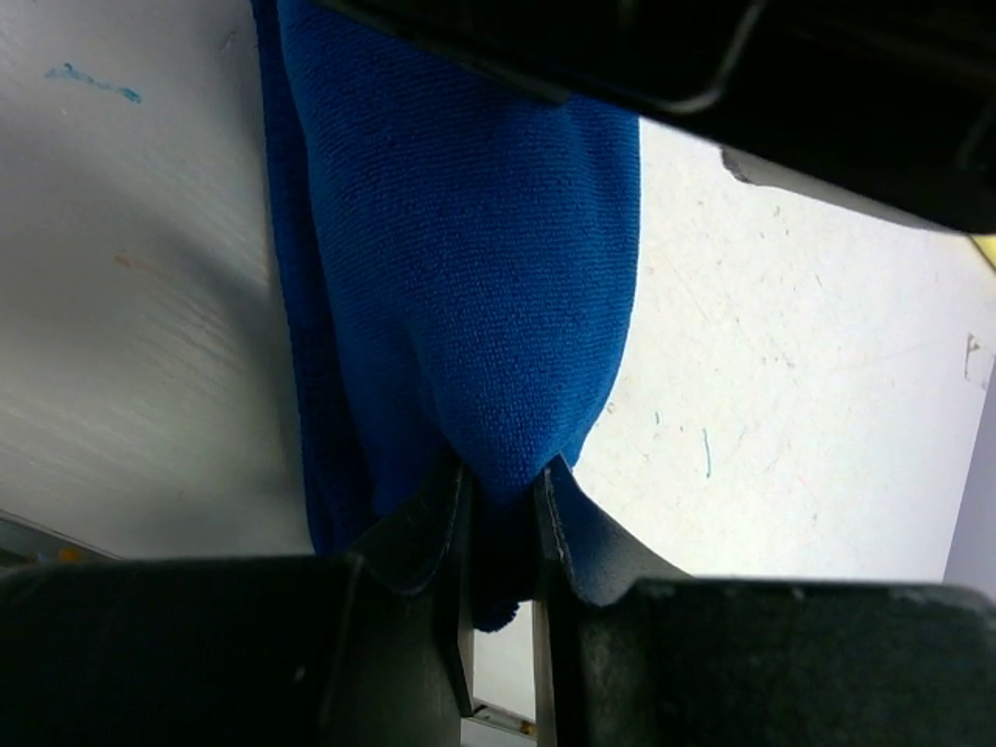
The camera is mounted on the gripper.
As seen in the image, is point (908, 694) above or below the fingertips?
Below
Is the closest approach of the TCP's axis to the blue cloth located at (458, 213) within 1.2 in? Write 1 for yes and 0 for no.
0
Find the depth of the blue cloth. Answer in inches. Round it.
About 5 in
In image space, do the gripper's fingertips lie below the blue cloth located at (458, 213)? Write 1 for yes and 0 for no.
1
